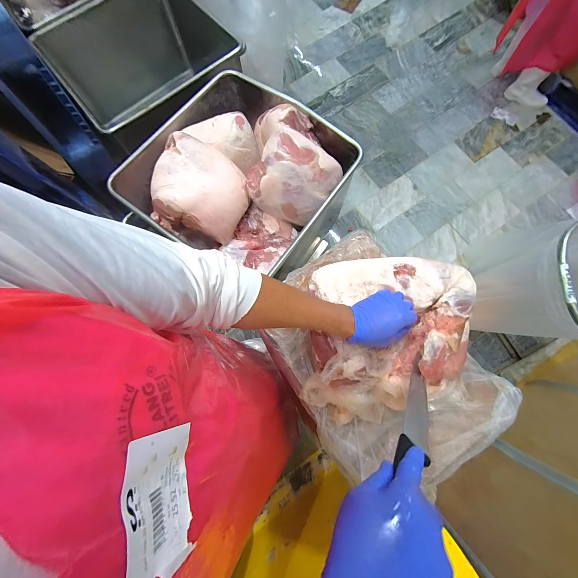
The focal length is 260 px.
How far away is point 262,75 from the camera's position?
1412mm

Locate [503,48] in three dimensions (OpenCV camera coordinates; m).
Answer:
(1.200, -1.349, 1.438)

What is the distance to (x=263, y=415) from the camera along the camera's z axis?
1.449 ft

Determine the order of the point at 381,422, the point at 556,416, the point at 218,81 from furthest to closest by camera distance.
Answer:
the point at 556,416
the point at 218,81
the point at 381,422

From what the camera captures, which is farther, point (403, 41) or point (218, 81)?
point (403, 41)

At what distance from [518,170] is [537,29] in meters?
0.635

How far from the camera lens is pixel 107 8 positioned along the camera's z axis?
1.138 metres

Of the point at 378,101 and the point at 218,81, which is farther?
the point at 378,101

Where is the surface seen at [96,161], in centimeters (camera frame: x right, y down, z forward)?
(-79.7, -53.0, 106.4)

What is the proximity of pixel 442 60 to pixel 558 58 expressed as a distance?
590mm

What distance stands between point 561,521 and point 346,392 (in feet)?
3.293

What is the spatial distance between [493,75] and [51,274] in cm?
228.0

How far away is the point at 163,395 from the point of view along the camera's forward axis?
19.9 centimetres

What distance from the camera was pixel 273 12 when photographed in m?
1.099

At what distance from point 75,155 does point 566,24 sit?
2.248 m

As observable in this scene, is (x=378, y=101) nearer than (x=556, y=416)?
No

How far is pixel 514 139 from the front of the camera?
1.488 m

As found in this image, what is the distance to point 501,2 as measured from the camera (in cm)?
155.6

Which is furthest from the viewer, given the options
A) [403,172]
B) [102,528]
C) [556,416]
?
[403,172]

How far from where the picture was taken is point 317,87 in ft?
5.604

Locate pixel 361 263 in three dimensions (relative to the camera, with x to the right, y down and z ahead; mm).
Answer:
(157, -55, 554)

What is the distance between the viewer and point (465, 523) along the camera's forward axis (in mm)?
1042

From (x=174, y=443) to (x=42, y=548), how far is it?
81 mm
